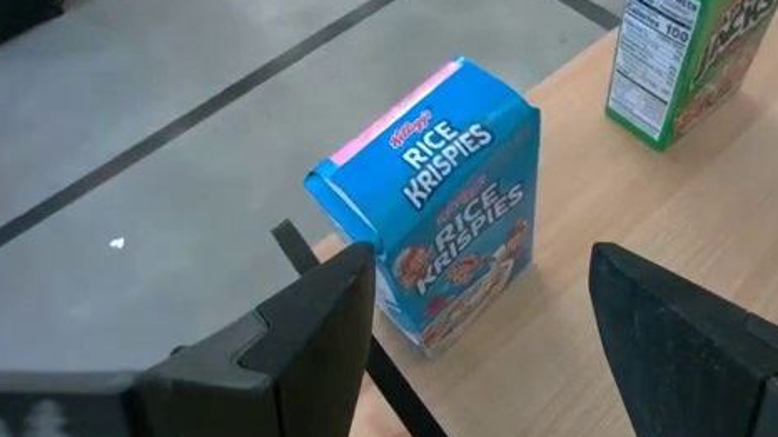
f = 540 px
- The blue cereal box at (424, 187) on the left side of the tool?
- Yes
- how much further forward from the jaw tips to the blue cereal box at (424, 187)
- 56 mm
